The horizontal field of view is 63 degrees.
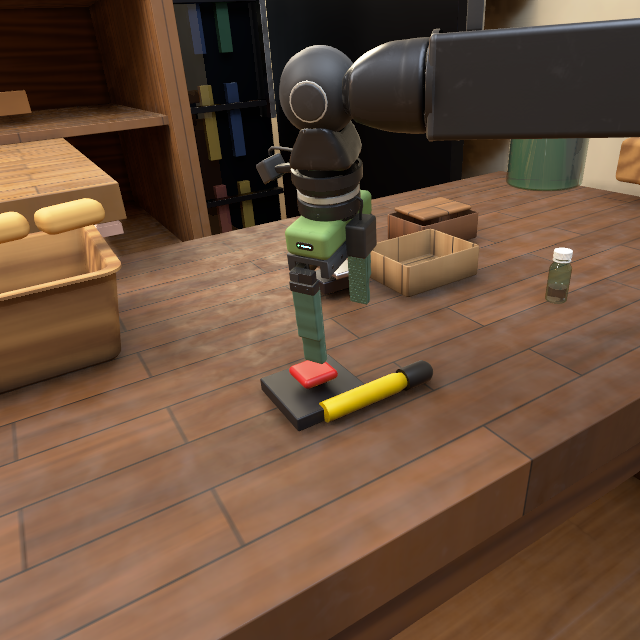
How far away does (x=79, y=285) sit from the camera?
66.0 cm

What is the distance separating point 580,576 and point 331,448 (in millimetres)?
1090

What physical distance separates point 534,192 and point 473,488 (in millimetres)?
1124

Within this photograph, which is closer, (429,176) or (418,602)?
(418,602)

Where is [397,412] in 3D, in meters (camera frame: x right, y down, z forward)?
(0.089, 0.106, 0.595)

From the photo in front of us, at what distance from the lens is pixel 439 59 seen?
38.7cm

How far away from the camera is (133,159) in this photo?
2.544m

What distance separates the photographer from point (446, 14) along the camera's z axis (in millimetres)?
1712

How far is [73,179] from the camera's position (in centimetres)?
102.8

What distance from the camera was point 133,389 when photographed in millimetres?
673

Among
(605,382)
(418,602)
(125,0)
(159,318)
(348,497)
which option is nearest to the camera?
(348,497)

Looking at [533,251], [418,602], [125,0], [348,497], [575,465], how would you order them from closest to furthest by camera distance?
[348,497] < [418,602] < [575,465] < [533,251] < [125,0]

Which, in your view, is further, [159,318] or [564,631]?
[564,631]

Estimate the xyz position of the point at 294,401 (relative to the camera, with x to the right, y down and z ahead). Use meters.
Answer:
(-0.029, 0.094, 0.597)

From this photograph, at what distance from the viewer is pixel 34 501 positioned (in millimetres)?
508

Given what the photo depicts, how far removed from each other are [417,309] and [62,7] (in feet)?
8.214

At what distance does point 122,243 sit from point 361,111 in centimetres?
196.7

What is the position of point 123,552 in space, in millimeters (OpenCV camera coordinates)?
(-170, 201, 448)

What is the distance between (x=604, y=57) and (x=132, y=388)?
1.990 ft

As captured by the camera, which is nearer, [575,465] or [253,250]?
[575,465]

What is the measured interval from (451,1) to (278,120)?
1.447 meters

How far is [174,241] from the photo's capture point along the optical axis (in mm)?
2163

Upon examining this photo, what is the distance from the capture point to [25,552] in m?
0.455
